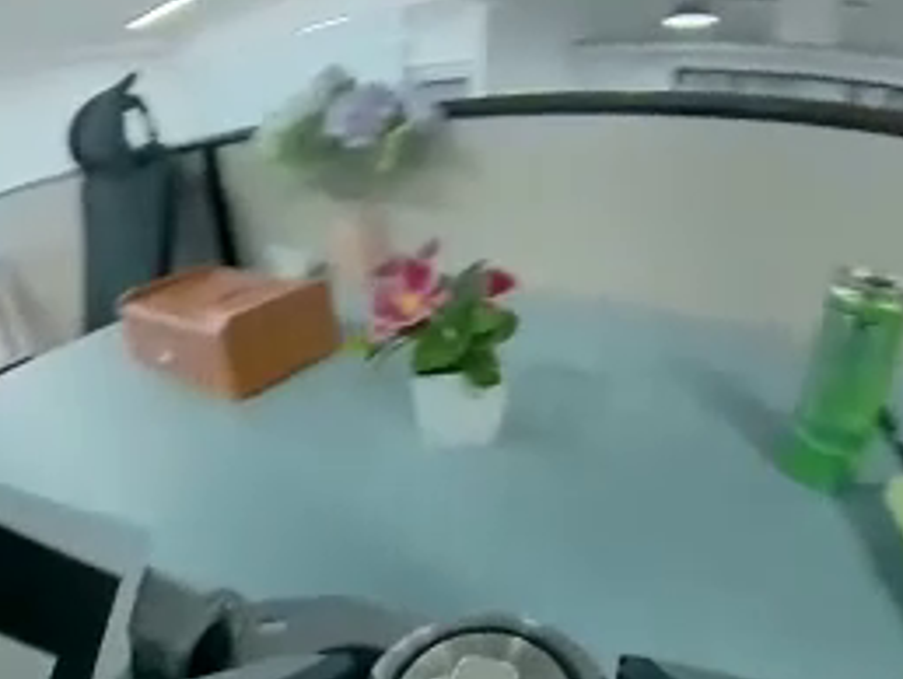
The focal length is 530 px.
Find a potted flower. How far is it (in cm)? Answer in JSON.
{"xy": [453, 323], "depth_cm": 33.8}
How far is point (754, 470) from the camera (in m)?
0.36
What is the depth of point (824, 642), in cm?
23.2
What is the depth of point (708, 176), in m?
0.55
